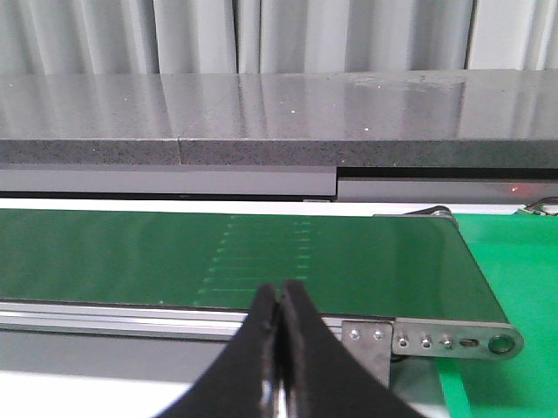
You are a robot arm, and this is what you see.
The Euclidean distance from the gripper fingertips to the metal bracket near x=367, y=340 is 20.0 cm.
